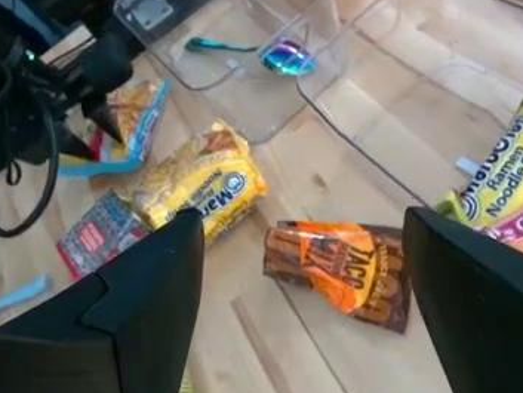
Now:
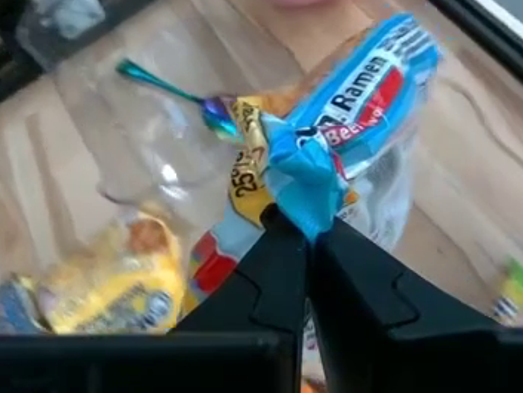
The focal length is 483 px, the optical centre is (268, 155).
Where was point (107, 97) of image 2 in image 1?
[180, 64]
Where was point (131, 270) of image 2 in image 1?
[209, 163]
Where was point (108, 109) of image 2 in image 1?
[181, 76]
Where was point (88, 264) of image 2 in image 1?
[173, 168]
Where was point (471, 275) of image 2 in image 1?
[499, 128]
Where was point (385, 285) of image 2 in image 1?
on the gripper
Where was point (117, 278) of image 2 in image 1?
[198, 171]
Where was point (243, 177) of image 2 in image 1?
moved
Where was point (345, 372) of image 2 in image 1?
on the gripper
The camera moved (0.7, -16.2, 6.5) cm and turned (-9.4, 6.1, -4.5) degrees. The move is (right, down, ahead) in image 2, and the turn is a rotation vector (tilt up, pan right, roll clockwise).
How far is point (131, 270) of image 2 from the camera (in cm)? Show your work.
Same point in image 1: (209, 163)
Lens distortion: small
With the camera's turn undone = (209, 163) rotated by (9.4, -6.1, 4.5) degrees = (158, 76)
Disparity in y = 76 - 270 = -194 px
Pixels from centre = 76 - 155 = -79 px
Depth = (focal length * move down - pixels from centre * move ahead) / disparity = (483 * (-16.2) - (-79) * 6.5) / (-194) = (-7824.6 - (-513.5)) / (-194) = -7311.1 / (-194) = 37.7 cm
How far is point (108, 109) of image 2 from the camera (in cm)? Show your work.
Same point in image 1: (181, 76)
Lens distortion: small
With the camera's turn undone = (181, 76) rotated by (9.4, -6.1, 4.5) degrees = (132, -21)
Disparity in y = -21 - 109 = -130 px
Pixels from centre = -21 - 155 = -176 px
Depth = (focal length * move down - pixels from centre * move ahead) / disparity = (483 * (-16.2) - (-176) * 6.5) / (-130) = (-7824.6 - (-1144)) / (-130) = -6680.6 / (-130) = 51.4 cm
